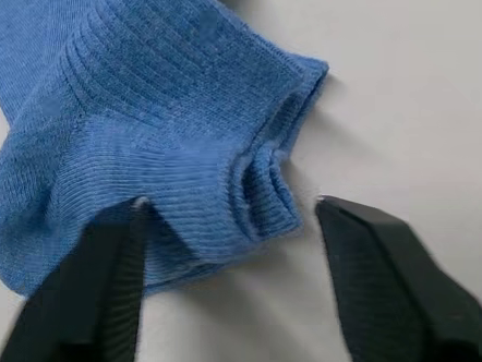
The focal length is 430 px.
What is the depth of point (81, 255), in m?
0.07
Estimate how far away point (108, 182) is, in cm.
10.7
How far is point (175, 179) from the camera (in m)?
0.10
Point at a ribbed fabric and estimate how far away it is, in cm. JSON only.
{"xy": [132, 86], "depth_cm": 11.3}
